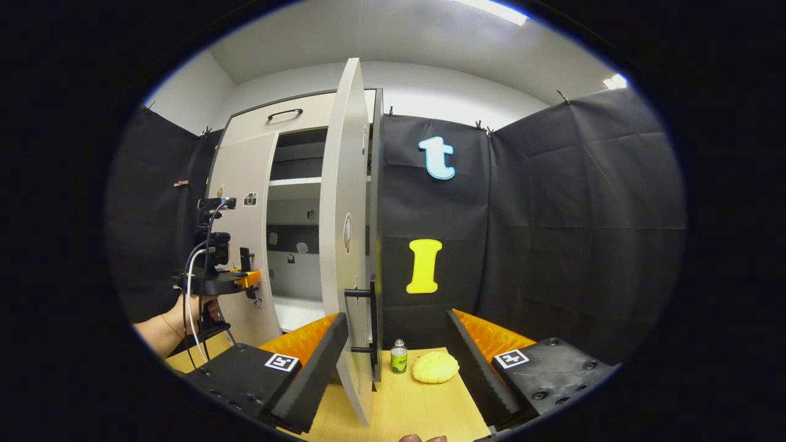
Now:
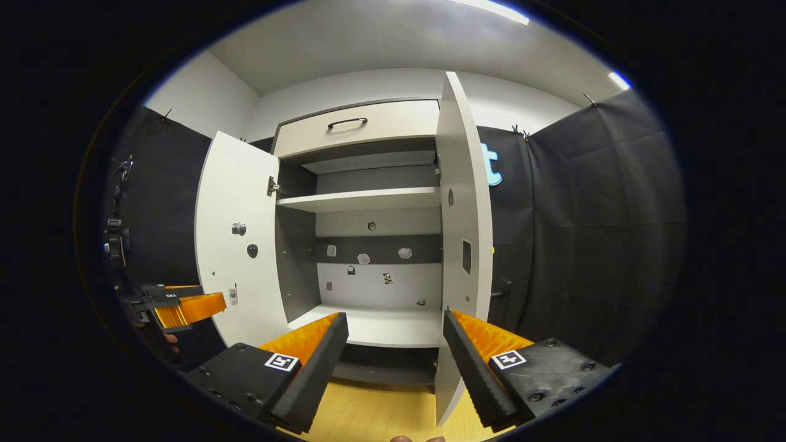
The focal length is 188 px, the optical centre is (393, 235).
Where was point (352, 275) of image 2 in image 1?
[291, 263]
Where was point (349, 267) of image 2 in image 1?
[289, 256]
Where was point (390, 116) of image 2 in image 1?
[327, 106]
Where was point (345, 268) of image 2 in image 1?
[285, 256]
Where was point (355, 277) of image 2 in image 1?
[294, 266]
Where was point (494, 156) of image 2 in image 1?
[449, 150]
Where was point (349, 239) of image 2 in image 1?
[289, 227]
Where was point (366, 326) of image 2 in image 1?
[300, 316]
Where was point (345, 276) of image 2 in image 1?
[285, 264]
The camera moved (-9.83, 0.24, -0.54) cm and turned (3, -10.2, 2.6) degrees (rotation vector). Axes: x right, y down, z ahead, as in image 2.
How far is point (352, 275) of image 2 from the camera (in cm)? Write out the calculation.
Same point in image 1: (291, 263)
Lens distortion: too large to triangulate
Estimated depth ≈ 61.6 cm
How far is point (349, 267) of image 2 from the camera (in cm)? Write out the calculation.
Same point in image 1: (289, 256)
Lens distortion: too large to triangulate
Estimated depth ≈ 61.5 cm
